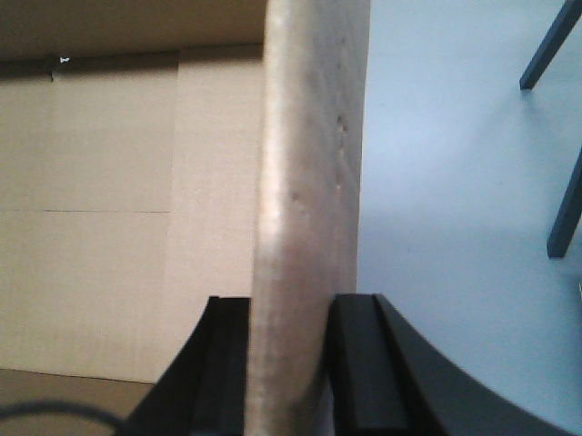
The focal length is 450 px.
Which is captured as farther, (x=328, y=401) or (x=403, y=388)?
(x=328, y=401)

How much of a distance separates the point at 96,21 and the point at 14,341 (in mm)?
267

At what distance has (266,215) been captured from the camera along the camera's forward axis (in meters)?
0.089

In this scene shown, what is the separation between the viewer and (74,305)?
1.185ft

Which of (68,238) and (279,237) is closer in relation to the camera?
(279,237)

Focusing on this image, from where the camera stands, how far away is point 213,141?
1.127 ft

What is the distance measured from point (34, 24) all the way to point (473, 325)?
103.4cm

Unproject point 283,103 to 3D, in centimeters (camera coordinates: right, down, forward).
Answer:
(-0.2, -2.1, 9.5)

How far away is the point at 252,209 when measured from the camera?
0.340 meters

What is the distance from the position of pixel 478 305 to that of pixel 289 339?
104.0 cm

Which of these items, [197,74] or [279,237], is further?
[197,74]

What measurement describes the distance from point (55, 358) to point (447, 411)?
1.216ft

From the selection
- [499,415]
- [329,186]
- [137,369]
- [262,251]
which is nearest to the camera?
[499,415]

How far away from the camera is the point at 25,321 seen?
0.374 meters

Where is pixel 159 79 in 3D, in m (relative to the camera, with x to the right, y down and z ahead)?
(-0.108, -0.102, 0.372)

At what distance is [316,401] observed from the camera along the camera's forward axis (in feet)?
0.339

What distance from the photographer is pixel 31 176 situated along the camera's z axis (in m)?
0.395

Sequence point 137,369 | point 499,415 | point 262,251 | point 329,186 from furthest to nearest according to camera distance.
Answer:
point 137,369
point 329,186
point 262,251
point 499,415

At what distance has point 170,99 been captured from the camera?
365mm

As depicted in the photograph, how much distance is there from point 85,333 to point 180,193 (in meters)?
0.135

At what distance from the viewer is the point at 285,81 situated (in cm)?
9.6

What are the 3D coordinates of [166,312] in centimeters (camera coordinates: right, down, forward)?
(-9.4, 8.3, 34.1)

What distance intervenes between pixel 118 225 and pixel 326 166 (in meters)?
0.288
